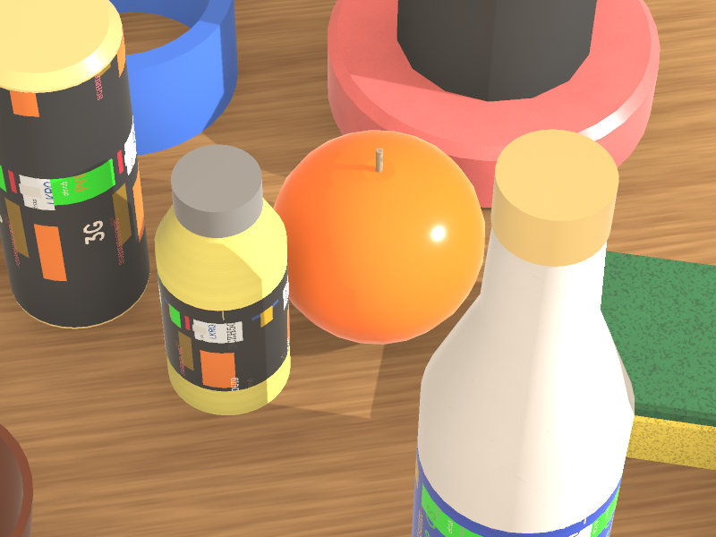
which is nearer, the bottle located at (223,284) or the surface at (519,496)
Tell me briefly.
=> That would be the surface at (519,496).
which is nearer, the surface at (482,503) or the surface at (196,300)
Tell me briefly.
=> That would be the surface at (482,503).
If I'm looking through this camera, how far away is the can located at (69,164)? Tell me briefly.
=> 0.66 metres, roughly.
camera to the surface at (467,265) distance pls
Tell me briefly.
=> About 0.70 metres from the camera.
